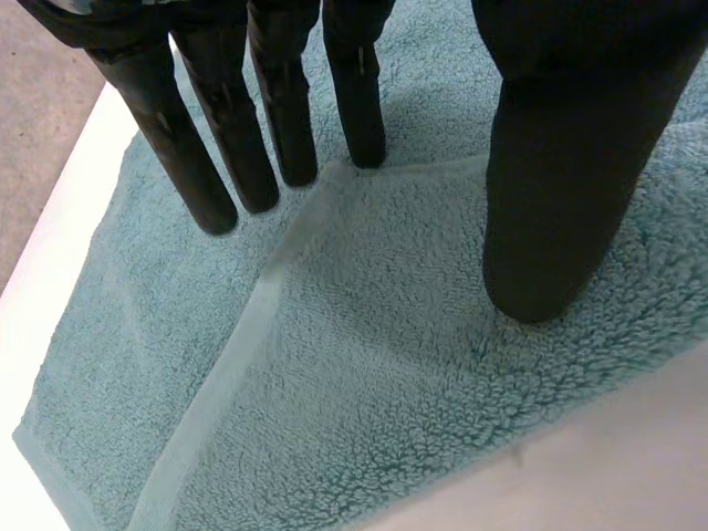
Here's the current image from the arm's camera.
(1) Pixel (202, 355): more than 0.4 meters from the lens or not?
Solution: no
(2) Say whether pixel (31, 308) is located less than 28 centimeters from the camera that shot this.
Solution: no
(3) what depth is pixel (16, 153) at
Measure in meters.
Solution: That's 0.498 meters.
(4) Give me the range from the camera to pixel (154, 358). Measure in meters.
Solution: 0.224 meters from the camera.
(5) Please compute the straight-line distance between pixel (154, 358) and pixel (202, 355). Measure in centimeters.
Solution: Around 4.0 centimeters, point to point.
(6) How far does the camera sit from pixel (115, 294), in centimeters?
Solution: Somewhere near 27.2 centimeters.
